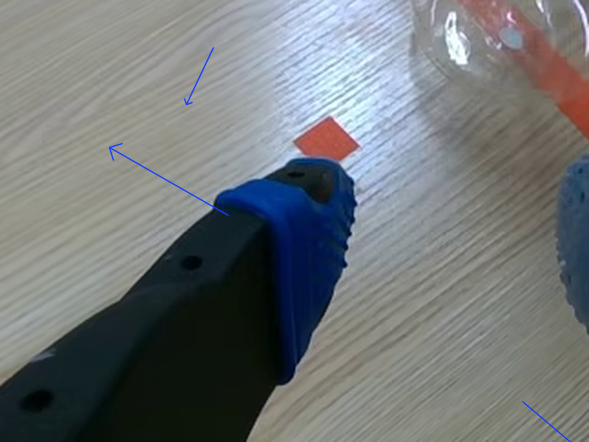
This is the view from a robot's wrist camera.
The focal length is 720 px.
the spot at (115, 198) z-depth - 30.3 cm
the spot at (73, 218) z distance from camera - 30.2 cm
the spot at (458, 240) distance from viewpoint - 28.2 cm
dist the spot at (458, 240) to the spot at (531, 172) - 4.4 cm
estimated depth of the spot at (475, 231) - 28.2 cm
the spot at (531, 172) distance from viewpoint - 28.8 cm
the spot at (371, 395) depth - 26.6 cm
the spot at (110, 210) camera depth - 30.1 cm
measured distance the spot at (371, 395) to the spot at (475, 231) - 7.5 cm
